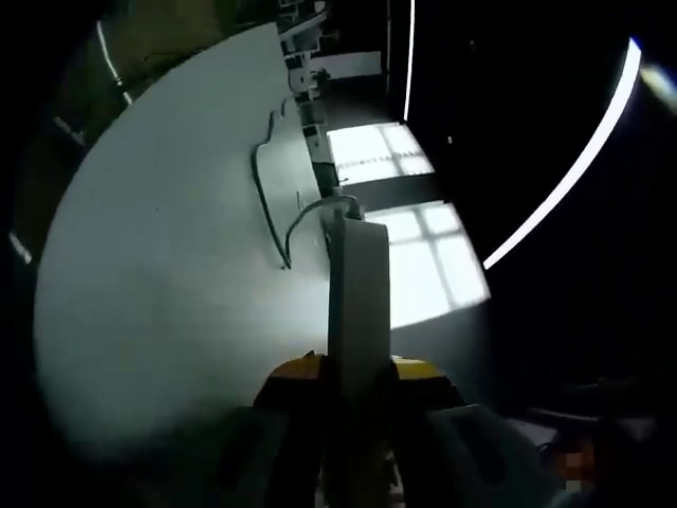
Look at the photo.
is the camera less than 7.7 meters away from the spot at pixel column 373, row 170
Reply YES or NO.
YES

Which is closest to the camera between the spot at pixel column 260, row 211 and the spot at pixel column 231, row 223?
The spot at pixel column 231, row 223

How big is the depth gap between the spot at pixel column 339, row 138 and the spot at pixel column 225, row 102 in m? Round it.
Around 4.03 meters

